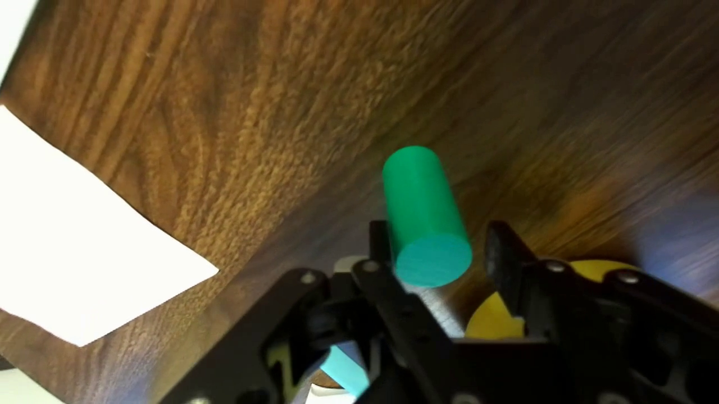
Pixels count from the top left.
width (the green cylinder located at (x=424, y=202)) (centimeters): 2.6
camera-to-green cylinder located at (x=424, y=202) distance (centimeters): 15.2
